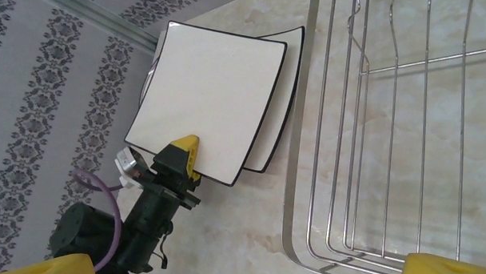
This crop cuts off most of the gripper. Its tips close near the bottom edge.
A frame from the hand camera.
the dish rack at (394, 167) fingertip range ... 29 centimetres
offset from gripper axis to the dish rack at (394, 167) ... right: 16 centimetres and down: 9 centimetres
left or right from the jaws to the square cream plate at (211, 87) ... left
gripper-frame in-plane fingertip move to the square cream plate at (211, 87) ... left: 5 centimetres and down: 5 centimetres
